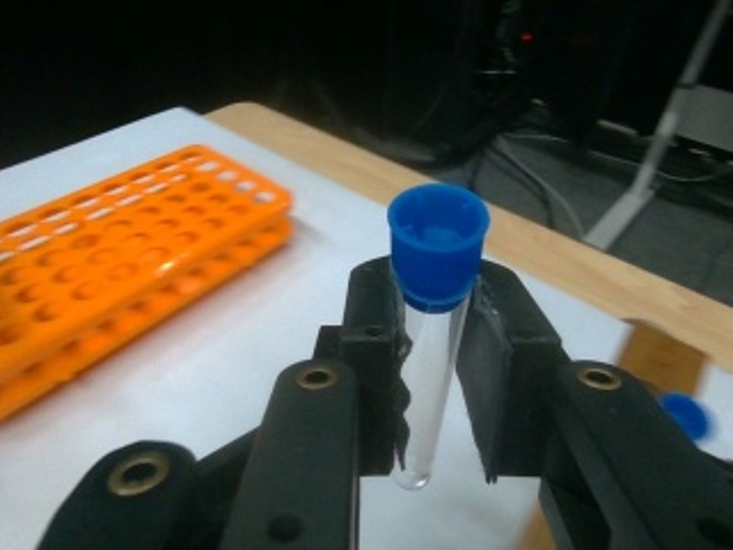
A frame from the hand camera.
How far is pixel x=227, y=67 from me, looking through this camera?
57.1 inches.
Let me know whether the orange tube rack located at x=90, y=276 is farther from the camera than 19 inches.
No.
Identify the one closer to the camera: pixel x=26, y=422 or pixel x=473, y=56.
Pixel x=26, y=422.
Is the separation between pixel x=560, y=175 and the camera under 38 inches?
No.
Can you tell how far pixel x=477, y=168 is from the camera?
69.9 inches.
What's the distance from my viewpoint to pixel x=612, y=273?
16.5 inches.
